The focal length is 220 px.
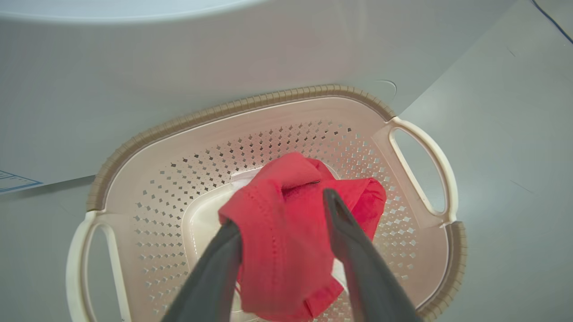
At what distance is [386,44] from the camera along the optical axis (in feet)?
0.419

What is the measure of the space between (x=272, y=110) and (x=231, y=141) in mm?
46

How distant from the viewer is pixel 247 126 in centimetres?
16.8

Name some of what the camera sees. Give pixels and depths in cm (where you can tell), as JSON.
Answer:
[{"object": "basket", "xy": [250, 103], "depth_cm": 14.9}, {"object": "red garment", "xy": [277, 232]}]

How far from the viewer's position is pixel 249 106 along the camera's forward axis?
152 millimetres

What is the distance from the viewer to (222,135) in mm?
170

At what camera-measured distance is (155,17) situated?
0.272 feet

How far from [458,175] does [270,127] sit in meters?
0.413

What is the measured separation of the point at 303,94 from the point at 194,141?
8.7 centimetres

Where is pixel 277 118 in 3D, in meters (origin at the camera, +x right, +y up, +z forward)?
(-0.006, 0.028, 0.168)

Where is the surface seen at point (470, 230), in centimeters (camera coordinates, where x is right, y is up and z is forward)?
(31.4, -12.9, 36.3)

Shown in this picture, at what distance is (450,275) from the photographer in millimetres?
138

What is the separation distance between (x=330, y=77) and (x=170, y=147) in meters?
0.124

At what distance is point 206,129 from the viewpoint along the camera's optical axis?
0.157 m

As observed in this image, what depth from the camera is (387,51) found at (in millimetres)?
135
